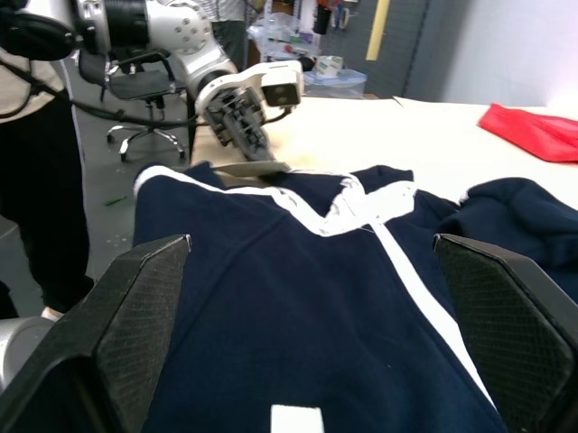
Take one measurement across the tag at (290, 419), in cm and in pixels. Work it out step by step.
Physical span: about 2.4 cm
Edge pixels: (271, 419), (321, 419)
Apparent span = 321 - 271 = 50 px
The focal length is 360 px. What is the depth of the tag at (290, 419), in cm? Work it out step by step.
Depth = focal length * physical span / apparent span = 360 * 2.4 / 50 = 17.3 cm
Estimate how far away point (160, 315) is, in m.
0.079
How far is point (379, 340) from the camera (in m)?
0.209
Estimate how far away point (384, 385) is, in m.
0.185
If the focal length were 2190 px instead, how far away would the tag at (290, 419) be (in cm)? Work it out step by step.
Depth = focal length * physical span / apparent span = 2190 * 2.4 / 50 = 105.1 cm
